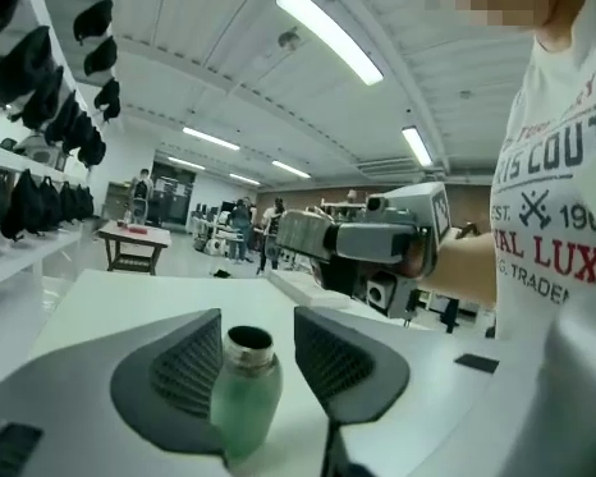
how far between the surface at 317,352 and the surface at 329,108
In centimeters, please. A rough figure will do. The distance is about 321 centimeters.
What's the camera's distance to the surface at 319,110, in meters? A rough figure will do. Roughly 2.67 meters from the viewpoint.
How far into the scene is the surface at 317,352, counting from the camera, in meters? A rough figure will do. Maybe 0.11 meters.
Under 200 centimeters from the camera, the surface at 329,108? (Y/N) N
